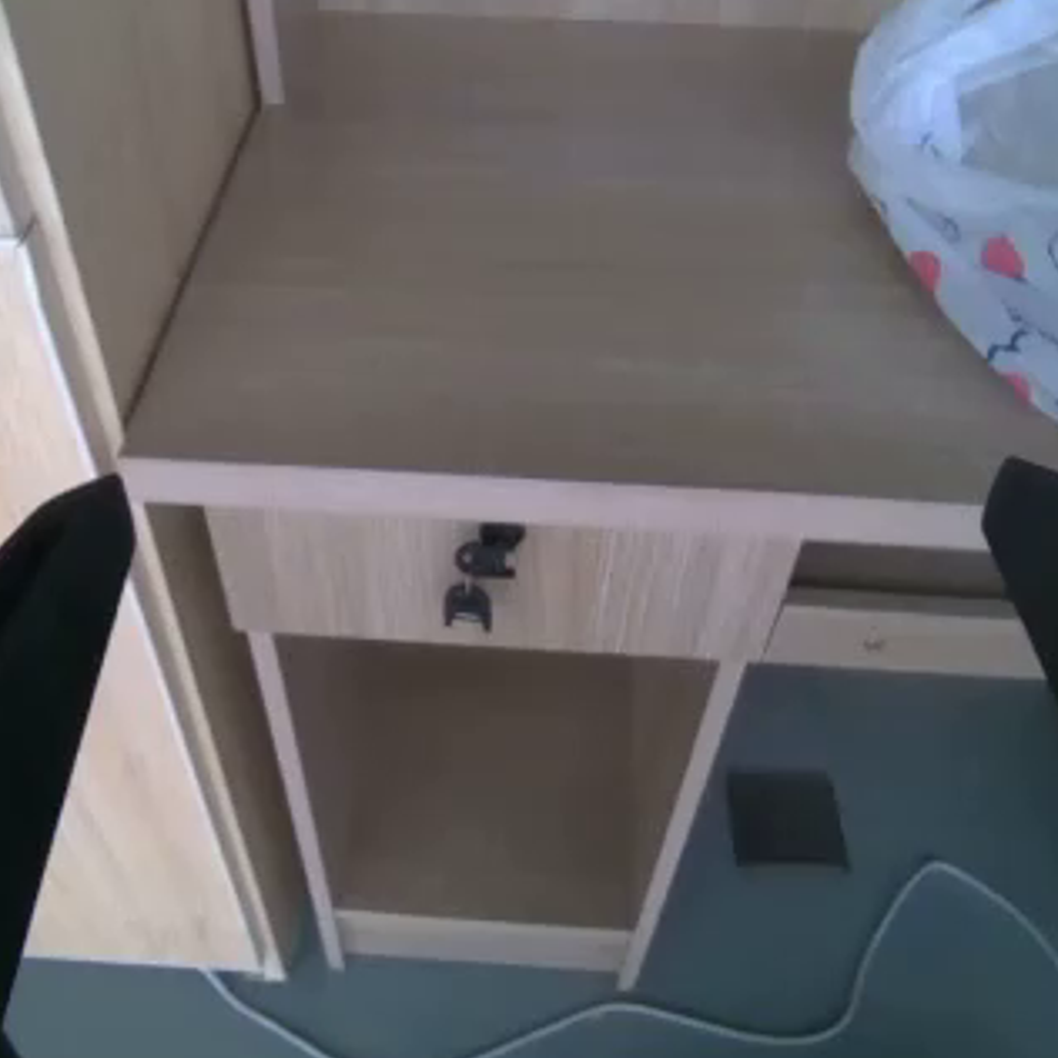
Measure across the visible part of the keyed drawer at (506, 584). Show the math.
Real size ~ 28.7 cm
Opposite edges: (222, 569), (777, 600)
Size in the image = sqrt((777 - 222)**2 + (600 - 569)**2) = 556 px
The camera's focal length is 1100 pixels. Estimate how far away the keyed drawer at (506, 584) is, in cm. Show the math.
Distance from the camera = focal length * real size / size in the image = 1100 * 28.7 / 556 = 56.8 cm
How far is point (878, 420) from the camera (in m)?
0.525
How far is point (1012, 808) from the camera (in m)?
1.129
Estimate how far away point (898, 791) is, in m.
1.137
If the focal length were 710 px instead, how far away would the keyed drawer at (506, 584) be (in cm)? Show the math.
Distance from the camera = focal length * real size / size in the image = 710 * 28.7 / 556 = 36.6 cm
